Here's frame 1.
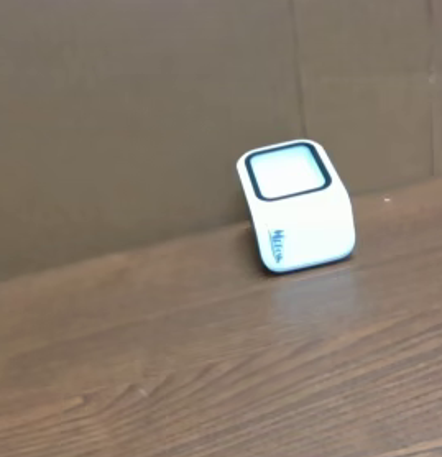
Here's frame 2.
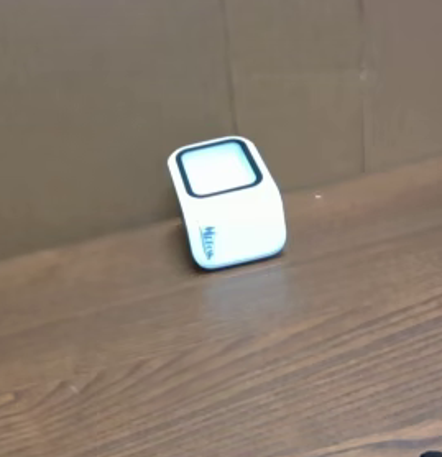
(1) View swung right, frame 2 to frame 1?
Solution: No.
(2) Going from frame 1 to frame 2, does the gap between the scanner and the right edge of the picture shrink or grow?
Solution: Grow.
